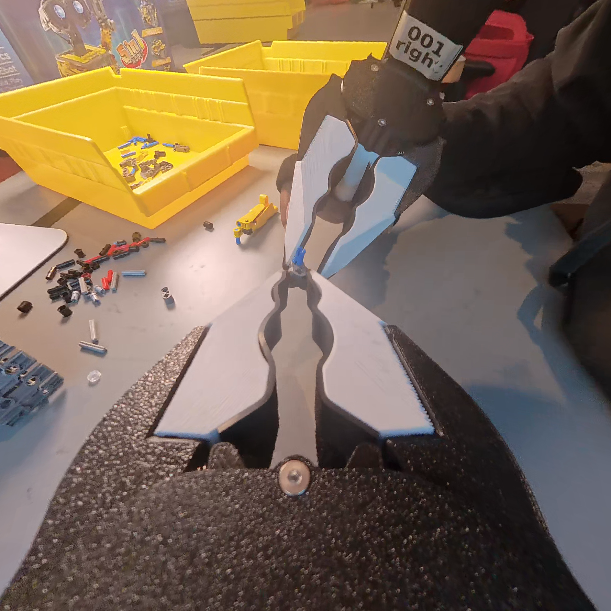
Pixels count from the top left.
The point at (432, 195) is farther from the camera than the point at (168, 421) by 0.264 m.
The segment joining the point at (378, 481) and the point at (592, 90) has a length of 0.357 m.
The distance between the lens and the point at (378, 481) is 0.052 m.
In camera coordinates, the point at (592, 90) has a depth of 0.231 m.
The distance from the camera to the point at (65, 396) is 0.196 m.
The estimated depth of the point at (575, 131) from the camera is 0.256 m.
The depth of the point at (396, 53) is 0.180 m.
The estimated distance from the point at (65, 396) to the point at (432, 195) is 0.400 m.
